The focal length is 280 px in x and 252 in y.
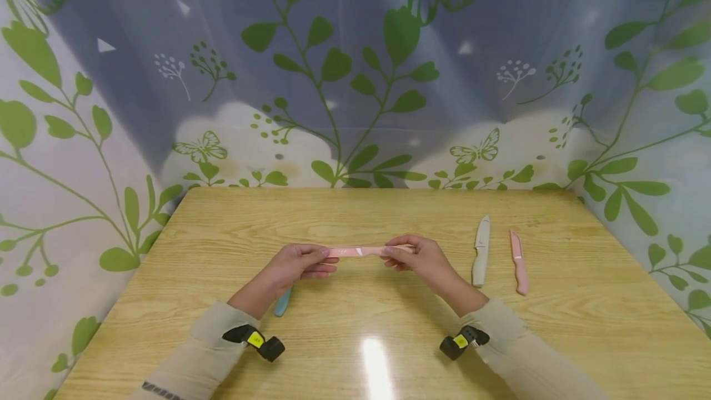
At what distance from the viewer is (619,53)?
0.48 m

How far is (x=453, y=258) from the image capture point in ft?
1.85

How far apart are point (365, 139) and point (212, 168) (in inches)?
15.03

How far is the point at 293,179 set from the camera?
0.70 m

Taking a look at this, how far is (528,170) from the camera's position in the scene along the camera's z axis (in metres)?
0.68

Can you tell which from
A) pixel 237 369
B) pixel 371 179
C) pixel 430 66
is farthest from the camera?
pixel 371 179

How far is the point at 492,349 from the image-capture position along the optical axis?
0.35 meters

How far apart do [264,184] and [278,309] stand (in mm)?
361

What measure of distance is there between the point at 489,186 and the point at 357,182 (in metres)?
0.34

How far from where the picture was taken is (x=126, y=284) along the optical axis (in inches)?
20.17

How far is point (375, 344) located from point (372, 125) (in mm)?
433

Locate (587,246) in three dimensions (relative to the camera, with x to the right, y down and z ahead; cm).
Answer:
(49.8, 11.0, 60.0)

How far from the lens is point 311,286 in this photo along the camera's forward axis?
51.2 cm

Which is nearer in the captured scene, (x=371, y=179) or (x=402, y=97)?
(x=402, y=97)

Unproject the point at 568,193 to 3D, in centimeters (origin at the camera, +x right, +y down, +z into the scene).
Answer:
(55.7, -1.9, 73.2)

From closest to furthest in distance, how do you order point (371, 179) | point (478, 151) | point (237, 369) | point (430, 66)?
point (237, 369) → point (430, 66) → point (478, 151) → point (371, 179)

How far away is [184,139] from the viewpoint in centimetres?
61.6

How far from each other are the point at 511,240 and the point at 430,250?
27.1cm

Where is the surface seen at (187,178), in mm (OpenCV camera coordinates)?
(-411, -59, 686)

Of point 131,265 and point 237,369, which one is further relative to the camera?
point 131,265

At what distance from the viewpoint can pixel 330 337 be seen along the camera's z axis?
0.45m

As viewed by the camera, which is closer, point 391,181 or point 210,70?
point 210,70

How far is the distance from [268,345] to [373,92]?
0.47m
